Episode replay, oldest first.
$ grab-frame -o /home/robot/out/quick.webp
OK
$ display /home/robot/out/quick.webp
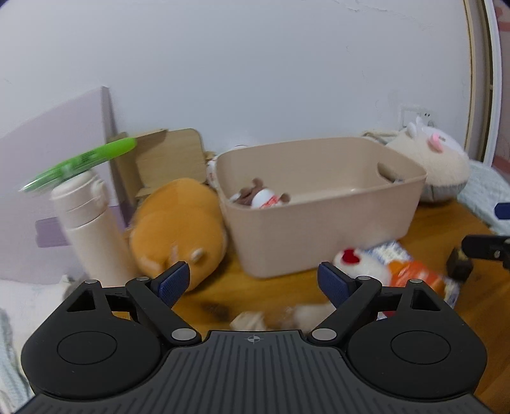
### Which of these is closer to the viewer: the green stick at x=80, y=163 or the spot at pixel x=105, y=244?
Pretty sure it's the green stick at x=80, y=163.

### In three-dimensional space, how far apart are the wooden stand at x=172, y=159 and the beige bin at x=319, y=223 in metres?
It comes to 0.391 metres.

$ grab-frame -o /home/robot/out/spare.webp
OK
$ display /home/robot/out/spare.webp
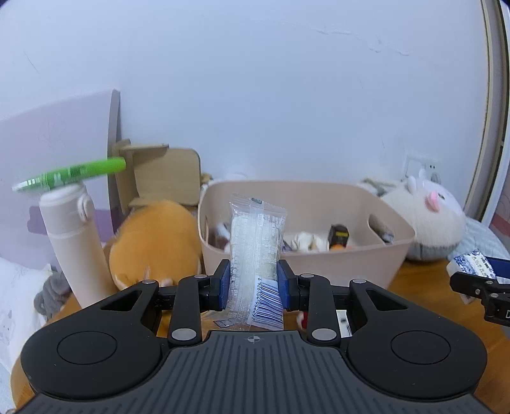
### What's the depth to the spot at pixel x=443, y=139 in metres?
Somewhere near 0.544 metres.

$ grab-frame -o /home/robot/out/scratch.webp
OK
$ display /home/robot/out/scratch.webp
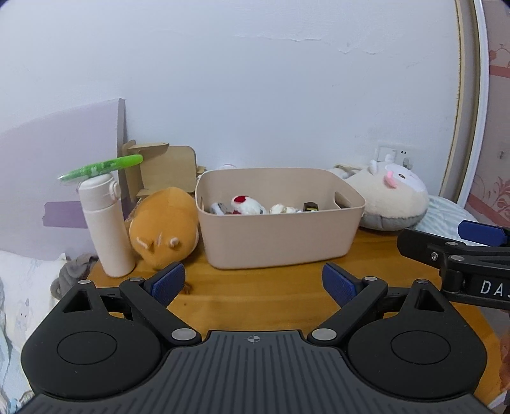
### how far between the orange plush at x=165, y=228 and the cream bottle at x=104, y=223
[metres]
Just about 0.098 metres.

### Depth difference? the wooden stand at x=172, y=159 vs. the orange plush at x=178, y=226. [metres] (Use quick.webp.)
The wooden stand at x=172, y=159 is farther by 0.256 metres.

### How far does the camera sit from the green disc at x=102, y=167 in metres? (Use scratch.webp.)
Close to 0.291 metres.

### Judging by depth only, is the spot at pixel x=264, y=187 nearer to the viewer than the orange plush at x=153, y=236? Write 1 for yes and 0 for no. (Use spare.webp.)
0

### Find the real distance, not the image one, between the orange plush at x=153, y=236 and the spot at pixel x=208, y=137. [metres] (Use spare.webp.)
Best guess: 0.338 metres.

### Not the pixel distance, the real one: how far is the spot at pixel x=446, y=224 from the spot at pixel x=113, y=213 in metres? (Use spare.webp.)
About 0.714 metres, straight-line.

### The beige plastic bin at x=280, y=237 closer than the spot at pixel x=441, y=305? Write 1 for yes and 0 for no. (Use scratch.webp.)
0

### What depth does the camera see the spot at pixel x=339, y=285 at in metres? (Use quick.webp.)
Looks like 0.109 metres.

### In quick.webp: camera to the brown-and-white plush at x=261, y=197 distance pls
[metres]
Somewhere near 0.294 metres.

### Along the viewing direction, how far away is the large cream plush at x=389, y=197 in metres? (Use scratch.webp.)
0.445 metres or so.

